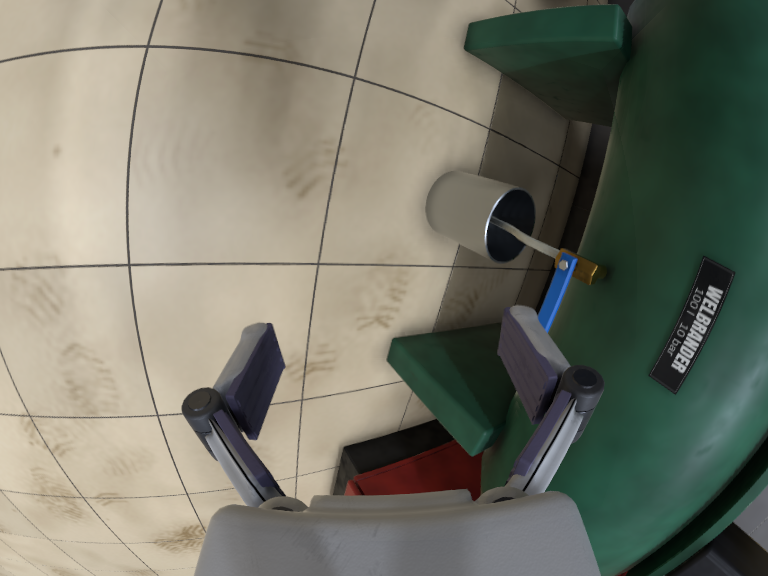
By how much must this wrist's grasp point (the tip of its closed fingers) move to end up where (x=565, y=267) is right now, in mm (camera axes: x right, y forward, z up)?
(159, 120, 40)

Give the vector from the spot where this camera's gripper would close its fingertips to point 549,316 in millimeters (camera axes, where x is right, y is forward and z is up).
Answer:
(152, 139, -5)

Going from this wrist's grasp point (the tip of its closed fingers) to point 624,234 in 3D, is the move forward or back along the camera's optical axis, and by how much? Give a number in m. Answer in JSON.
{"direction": "forward", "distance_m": 0.128}

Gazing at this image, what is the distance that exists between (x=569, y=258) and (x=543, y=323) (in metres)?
0.066

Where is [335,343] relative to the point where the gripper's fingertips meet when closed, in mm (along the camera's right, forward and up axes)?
(-88, 425, -77)

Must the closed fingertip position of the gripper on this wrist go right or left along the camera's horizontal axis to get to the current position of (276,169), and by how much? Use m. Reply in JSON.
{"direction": "left", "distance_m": 0.142}

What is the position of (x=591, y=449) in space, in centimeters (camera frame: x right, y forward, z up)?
(22.1, 26.4, -17.2)

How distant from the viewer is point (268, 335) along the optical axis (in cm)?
12.5

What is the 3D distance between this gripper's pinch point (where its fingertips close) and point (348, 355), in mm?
470

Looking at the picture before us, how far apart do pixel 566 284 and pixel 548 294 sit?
0.068 feet

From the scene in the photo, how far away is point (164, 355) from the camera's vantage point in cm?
40.3

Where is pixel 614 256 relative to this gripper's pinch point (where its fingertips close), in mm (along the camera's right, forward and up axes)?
(238, 141, 54)

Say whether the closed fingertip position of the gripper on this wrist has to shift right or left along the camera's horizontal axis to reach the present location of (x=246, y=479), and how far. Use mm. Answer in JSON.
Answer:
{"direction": "left", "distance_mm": 36}

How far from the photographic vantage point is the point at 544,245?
320 mm

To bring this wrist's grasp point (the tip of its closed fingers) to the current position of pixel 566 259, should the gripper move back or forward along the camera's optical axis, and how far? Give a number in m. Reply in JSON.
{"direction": "forward", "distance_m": 0.122}

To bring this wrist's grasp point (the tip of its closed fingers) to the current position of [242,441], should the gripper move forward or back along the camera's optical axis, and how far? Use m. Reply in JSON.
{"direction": "back", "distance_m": 0.059}

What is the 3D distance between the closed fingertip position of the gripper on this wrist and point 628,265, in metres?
0.269

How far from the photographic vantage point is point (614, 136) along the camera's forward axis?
0.966 ft

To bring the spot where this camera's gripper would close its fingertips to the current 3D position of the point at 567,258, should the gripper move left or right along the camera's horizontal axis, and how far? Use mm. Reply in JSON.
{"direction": "right", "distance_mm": 162}

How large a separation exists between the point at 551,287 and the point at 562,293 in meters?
0.012
